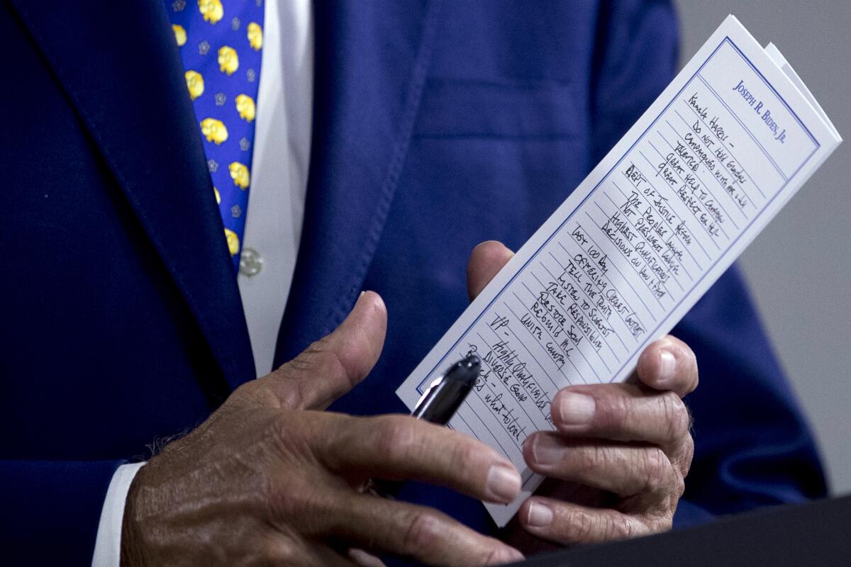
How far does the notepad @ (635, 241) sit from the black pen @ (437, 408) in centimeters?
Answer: About 11.5 centimeters
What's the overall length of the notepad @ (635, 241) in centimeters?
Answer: About 21.3 centimeters
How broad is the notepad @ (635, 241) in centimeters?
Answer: About 8.4 centimeters
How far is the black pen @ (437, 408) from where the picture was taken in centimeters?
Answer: About 56.3 centimeters
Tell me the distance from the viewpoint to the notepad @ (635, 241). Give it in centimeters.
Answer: About 59.1 centimeters
